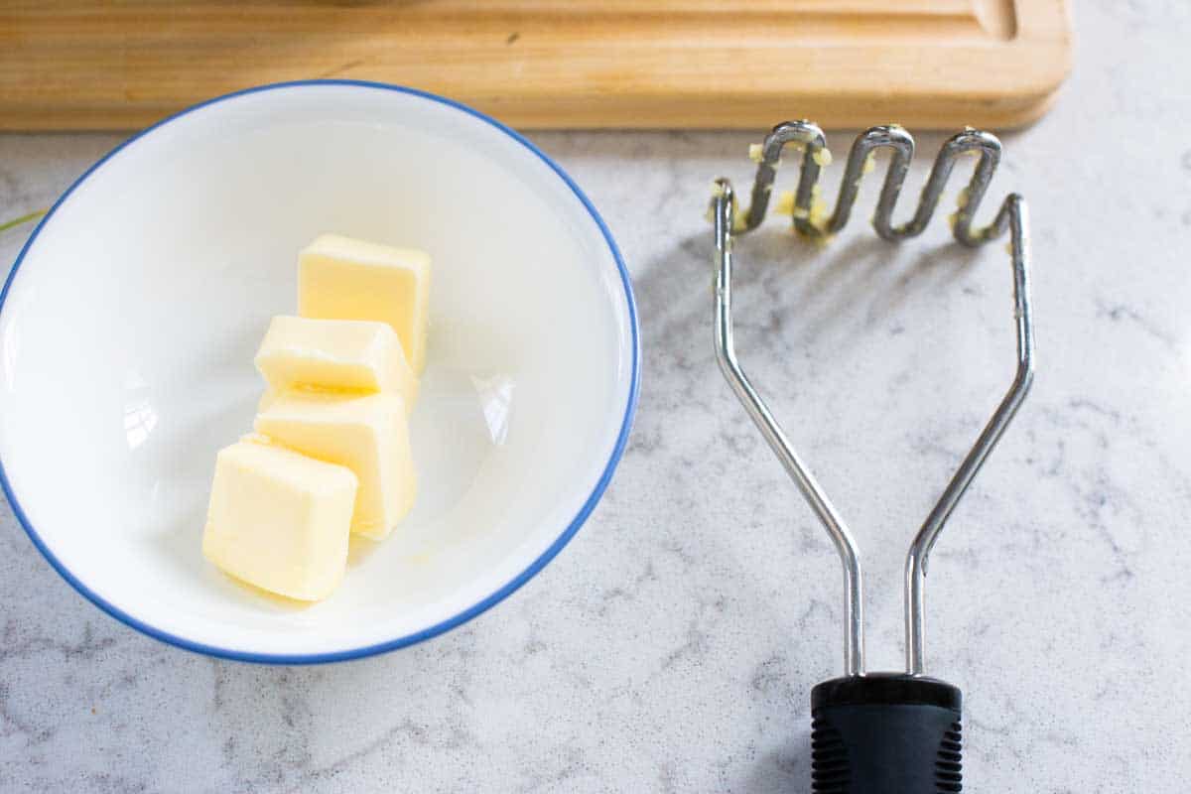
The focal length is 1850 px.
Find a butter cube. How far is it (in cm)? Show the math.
Pixel: (333, 357)
Opposite edges: (258, 350), (409, 365)
Size in the image = sqrt((409 - 258)^2 + (365 - 350)^2) = 152 px
Actual size ≈ 4.1 cm
Depth = focal length * actual size / size in the image = 1850 * 4.1 / 152 = 49.9 cm
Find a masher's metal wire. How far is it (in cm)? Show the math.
Pixel: (887, 231)
Opposite edges: (868, 131), (911, 674)
Size in the image = sqrt((911 - 868)^2 + (674 - 131)^2) = 545 px
Actual size ≈ 15.6 cm
Depth = focal length * actual size / size in the image = 1850 * 15.6 / 545 = 53.0 cm
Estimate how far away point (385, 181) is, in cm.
53.8
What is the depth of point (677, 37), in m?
0.575
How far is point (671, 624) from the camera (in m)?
0.520
